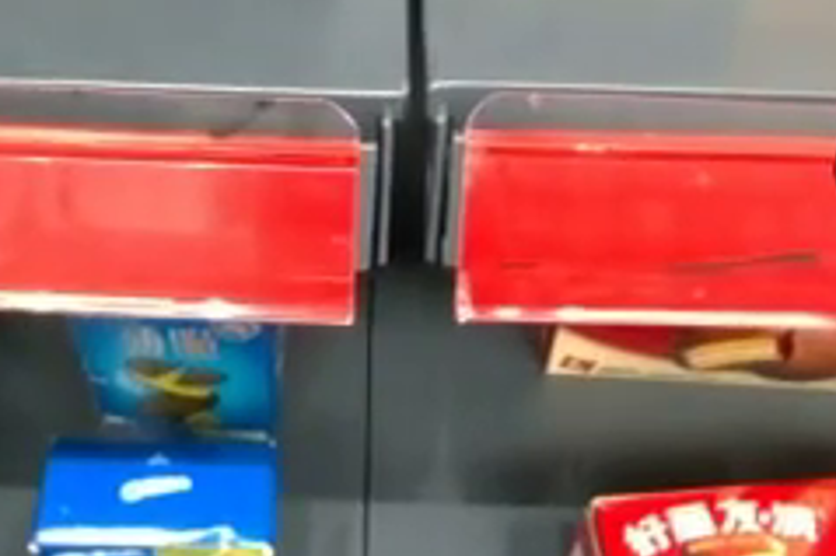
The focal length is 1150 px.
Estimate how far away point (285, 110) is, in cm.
22.0
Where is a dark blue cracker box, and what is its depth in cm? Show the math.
Location: (159, 508)
Edges: (33, 545), (274, 545)
Apparent size = 274 - 33 = 241 px
True size ≈ 9.3 cm
Distance from the camera = focal length × true size / apparent size = 1150 × 9.3 / 241 = 44.4 cm
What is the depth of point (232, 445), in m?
0.472
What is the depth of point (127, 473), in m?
0.457
